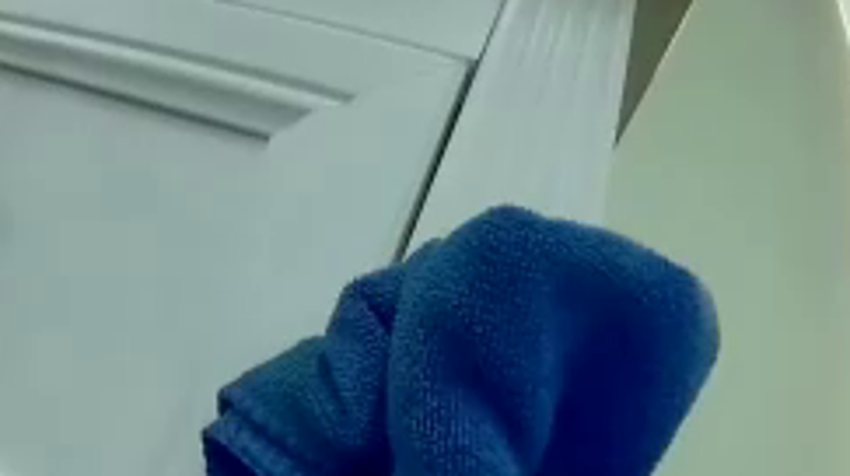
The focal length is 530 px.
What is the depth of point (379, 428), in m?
0.105
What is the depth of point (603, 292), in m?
0.101
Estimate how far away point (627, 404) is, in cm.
10.2
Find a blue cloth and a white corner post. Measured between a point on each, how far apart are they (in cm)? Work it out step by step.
Blue cloth: pixel (459, 446), depth ≈ 9.8 cm
White corner post: pixel (529, 127), depth ≈ 16.4 cm
Offset across the image ≈ 7.9 cm
Depth offset = 16.4 − 9.8 = 6.6 cm
Total distance = √(offset across the image² + depth offset²) = √(7.9² + 6.6²) = 10.3 cm
